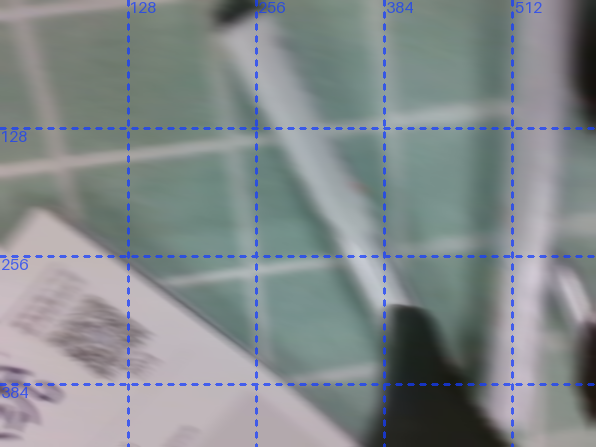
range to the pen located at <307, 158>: 0.152 meters
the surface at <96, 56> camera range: 0.146 meters
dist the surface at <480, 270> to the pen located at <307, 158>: 0.065 meters
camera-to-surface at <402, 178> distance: 0.163 meters
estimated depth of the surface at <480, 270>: 0.173 meters
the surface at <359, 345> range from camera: 0.173 meters
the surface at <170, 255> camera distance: 0.160 meters
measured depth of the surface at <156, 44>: 0.147 meters
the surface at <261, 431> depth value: 0.176 meters
